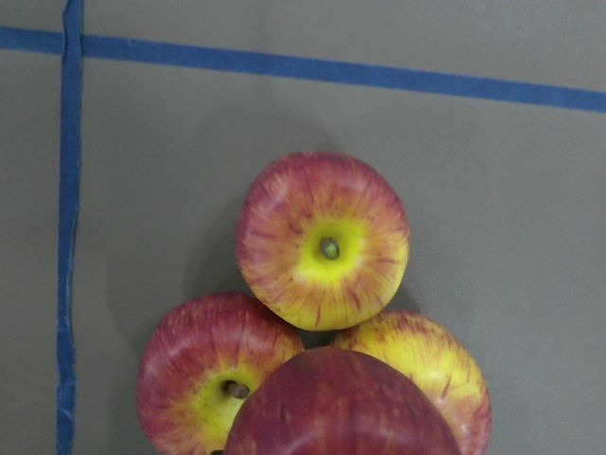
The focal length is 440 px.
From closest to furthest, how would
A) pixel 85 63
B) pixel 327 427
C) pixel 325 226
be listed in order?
pixel 327 427, pixel 325 226, pixel 85 63

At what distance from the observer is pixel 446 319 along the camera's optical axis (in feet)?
0.73

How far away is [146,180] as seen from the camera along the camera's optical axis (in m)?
0.21

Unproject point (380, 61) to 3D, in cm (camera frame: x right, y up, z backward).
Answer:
(3.6, 7.8, -20.4)

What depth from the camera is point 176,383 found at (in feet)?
0.55

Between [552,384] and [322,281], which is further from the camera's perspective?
[552,384]

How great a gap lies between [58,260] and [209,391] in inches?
4.04

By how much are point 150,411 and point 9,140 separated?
5.50 inches

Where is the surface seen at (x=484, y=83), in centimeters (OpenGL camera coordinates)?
(8.6, 6.9, -20.8)

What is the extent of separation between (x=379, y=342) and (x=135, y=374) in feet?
0.41

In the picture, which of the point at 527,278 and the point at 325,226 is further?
the point at 527,278

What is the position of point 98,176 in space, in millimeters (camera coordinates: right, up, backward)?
(-96, 25, -207)

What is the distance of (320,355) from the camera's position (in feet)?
0.47

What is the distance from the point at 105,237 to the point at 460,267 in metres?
0.17

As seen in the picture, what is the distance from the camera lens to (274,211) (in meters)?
0.16

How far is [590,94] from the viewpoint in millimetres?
212

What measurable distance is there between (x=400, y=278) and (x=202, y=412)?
0.303ft

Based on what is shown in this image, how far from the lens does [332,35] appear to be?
20.2 cm

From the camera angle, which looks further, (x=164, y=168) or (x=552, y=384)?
(x=552, y=384)

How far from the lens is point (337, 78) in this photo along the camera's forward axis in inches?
8.05

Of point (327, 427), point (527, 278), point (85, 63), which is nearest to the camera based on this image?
point (327, 427)

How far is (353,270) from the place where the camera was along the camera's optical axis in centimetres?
16.0

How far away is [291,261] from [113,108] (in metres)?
0.12
